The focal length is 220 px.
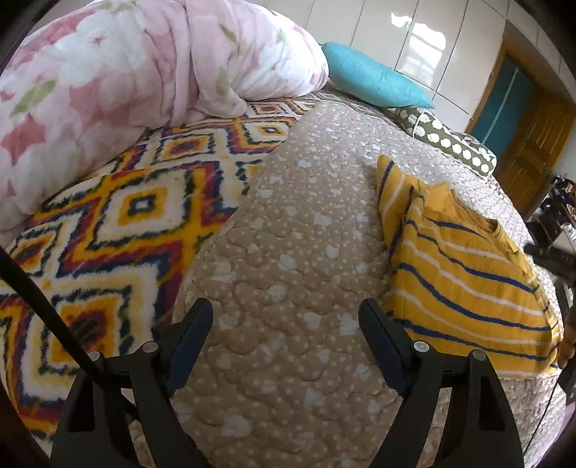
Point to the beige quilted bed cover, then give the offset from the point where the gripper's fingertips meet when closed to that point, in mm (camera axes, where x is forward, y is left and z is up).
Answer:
[295, 252], offset (40, -7, 27)

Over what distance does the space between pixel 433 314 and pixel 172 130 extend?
0.393 m

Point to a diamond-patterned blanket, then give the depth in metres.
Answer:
(118, 215), 0.161 metres

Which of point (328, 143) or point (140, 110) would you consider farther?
point (328, 143)

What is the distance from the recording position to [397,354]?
6.7 cm

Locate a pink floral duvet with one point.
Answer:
(126, 71)

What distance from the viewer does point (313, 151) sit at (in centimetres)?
28.8

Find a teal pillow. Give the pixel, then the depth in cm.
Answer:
[370, 79], 50.4 cm

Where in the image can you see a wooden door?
(532, 136)

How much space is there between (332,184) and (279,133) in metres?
0.149

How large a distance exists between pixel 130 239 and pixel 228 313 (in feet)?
0.348

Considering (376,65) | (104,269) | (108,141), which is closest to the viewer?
(104,269)

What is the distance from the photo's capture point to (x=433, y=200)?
0.268 metres

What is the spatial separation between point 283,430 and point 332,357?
0.056 metres

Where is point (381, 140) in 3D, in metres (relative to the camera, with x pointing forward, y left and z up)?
(0.406, -0.203, 0.215)

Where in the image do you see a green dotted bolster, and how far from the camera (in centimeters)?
[446, 140], 51.5 centimeters

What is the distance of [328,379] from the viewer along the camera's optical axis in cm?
11.3

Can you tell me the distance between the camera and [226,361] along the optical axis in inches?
4.27

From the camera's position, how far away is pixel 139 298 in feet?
0.407

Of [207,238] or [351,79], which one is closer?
[207,238]

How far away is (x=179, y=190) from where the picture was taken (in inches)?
7.56

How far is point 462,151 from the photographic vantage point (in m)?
0.520

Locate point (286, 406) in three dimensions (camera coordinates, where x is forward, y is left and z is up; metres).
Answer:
(0.097, 0.000, -0.091)
